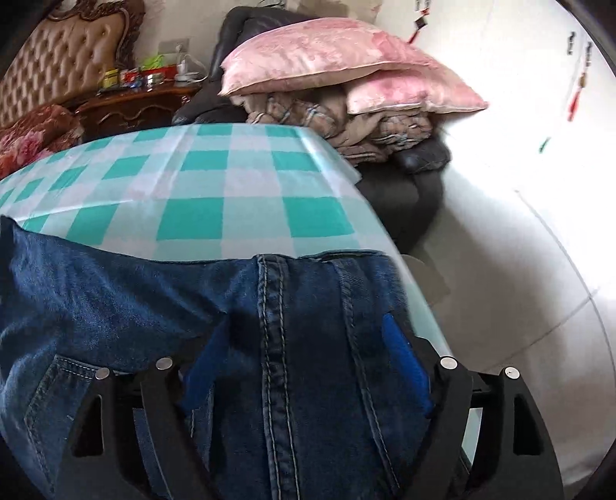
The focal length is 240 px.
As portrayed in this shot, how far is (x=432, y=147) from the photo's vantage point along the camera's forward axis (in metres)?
0.668

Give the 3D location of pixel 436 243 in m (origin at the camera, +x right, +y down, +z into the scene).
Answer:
(0.495, -0.043, 0.843)

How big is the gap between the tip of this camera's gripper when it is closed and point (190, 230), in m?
0.121

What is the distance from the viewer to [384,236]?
222 mm

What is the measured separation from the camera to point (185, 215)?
0.185 m

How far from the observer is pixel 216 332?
0.287ft

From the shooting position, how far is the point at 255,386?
90 mm

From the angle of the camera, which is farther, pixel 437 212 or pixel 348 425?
pixel 437 212

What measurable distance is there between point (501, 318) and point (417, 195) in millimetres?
512

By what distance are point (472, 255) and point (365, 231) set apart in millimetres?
700

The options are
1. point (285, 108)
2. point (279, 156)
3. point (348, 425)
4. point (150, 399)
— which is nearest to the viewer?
point (150, 399)

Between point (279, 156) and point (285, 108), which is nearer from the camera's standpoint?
point (279, 156)

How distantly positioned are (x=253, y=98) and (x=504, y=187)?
0.762 meters

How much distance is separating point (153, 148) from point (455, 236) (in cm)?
90.7

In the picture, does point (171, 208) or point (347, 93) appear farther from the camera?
point (347, 93)

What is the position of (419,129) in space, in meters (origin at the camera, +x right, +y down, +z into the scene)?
(0.337, -0.389, 0.605)

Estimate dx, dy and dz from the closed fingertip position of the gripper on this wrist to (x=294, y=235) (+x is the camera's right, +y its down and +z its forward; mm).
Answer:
(-14, -52, 65)

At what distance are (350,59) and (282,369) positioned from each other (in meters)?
0.623

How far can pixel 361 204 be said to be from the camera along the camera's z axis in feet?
0.817

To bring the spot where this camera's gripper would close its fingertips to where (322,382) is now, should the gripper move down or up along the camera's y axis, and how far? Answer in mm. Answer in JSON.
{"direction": "down", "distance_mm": 19}

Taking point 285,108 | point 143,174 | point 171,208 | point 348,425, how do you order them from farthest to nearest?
point 285,108, point 143,174, point 171,208, point 348,425

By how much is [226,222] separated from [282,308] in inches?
4.44

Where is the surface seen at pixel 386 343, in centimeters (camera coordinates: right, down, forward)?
(3.6, 4.2, 10.3)

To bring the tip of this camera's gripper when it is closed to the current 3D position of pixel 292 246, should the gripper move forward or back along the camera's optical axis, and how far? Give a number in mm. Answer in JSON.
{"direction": "forward", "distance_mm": 55}

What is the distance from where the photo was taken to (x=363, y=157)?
0.626m

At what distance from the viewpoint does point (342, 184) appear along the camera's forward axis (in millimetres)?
268

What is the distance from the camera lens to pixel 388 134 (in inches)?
23.94
